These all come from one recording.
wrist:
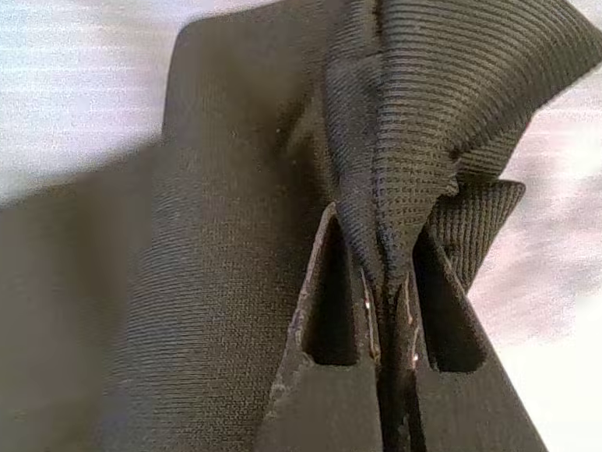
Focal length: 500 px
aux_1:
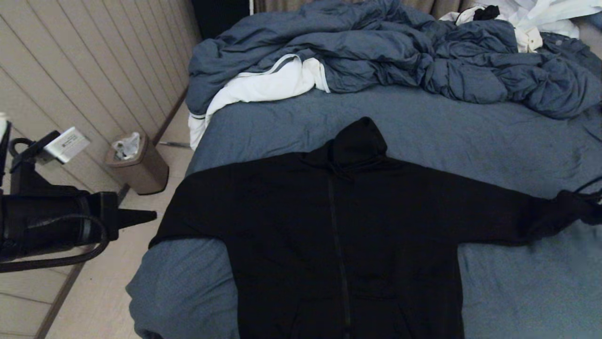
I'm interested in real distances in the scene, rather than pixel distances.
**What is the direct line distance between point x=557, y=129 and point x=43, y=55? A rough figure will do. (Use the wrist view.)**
20 centimeters

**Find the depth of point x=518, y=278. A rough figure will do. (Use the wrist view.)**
19 centimeters

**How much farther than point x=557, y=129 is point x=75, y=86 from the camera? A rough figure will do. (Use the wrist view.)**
3 centimeters

